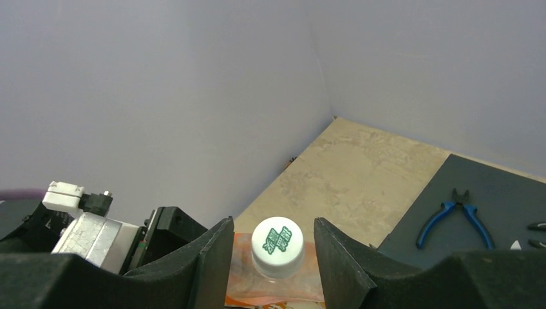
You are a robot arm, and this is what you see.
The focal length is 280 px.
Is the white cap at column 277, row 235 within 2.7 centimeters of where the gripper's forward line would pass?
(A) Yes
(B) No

(A)

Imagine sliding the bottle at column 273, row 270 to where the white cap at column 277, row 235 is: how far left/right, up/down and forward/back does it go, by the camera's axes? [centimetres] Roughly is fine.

Right: 0 centimeters / up: 2 centimeters / forward: 0 centimeters

